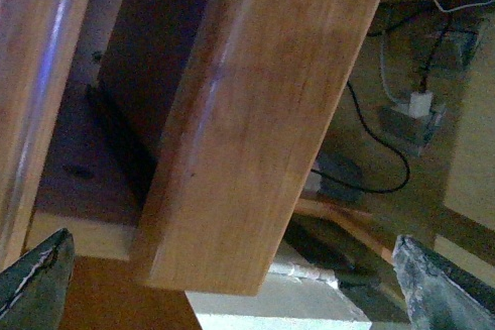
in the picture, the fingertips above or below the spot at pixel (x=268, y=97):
below
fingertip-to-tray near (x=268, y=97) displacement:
right by 1.3 cm / up by 2.5 cm / forward by 3.8 cm
